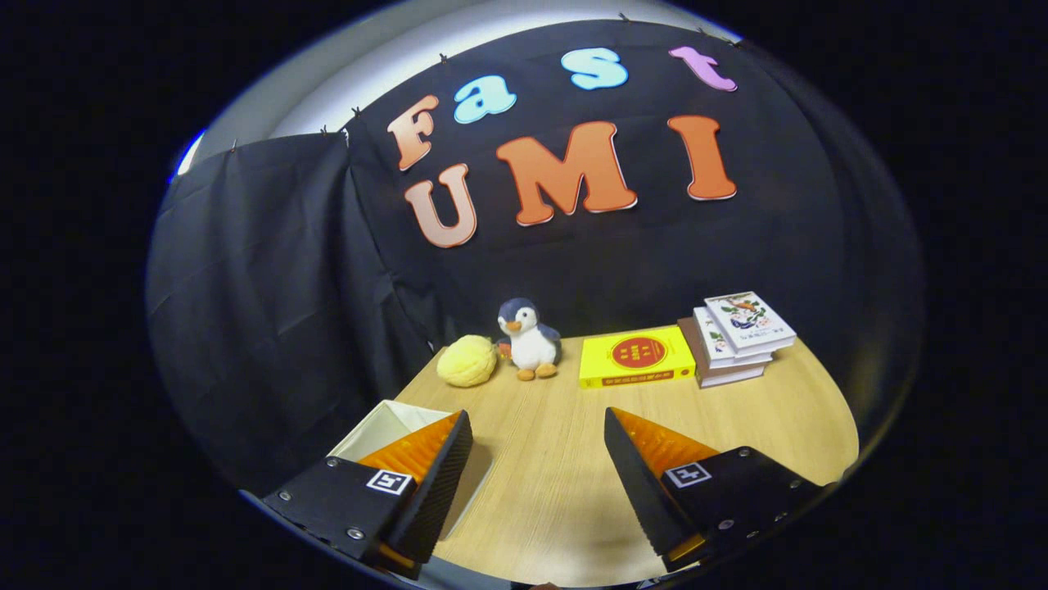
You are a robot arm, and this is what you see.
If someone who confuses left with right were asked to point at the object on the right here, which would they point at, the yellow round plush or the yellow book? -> the yellow round plush
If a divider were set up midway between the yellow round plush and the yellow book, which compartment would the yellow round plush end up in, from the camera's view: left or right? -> left
